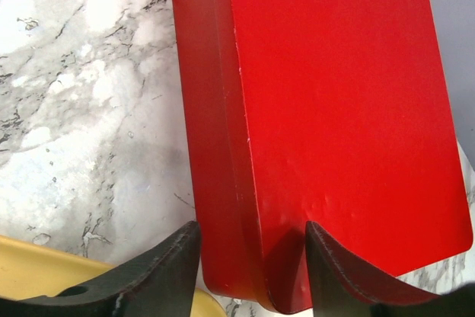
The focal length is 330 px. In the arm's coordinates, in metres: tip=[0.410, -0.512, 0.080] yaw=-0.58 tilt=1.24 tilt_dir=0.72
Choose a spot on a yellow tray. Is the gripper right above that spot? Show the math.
Yellow tray: at (14, 270)
Where the gripper would land: (252, 228)
Error right in the picture ≈ -0.081 m
Error up in the picture ≈ -0.018 m
Picture right, in the arm's axes = (cos(yaw), sin(yaw)) = (cos(-0.58), sin(-0.58)) = (0.836, -0.548)
Picture up, in the arm's axes = (-sin(yaw), cos(yaw)) = (0.548, 0.836)
Move = error right * picture right + error up * picture up = -0.081 * (0.836, -0.548) + (-0.018) * (0.548, 0.836) = (-0.078, 0.029) m
New position = tip + move = (0.410, -0.512) + (-0.078, 0.029) = (0.332, -0.483) m
Length of the move = sqrt((-0.078)^2 + 0.029^2) = 0.083 m
Lined up (within 0.02 m)? 0.083 >= 0.02, so no
